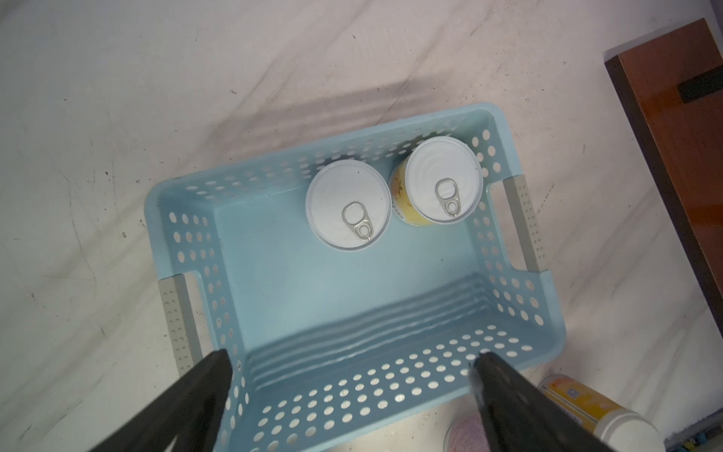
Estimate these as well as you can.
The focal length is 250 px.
The forward distance from the fingertips along the gripper's pointing direction to the basket at (391, 385) is 7.4 cm.
To reach the basket at (391, 385), the hand has to go right.
